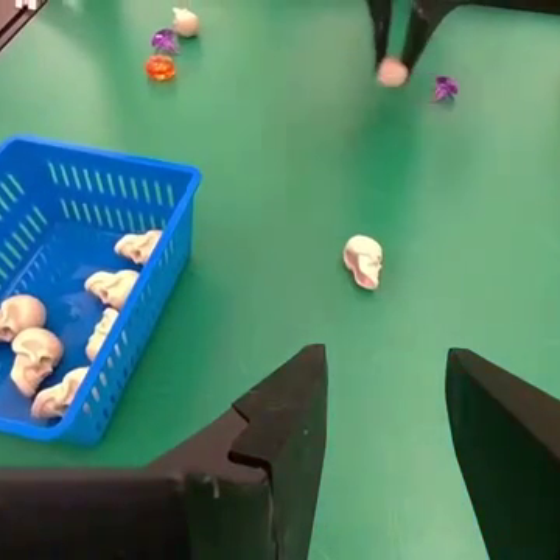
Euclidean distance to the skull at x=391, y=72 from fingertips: 0.348 m
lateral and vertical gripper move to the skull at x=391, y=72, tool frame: right by 0.028 m and up by 0.072 m
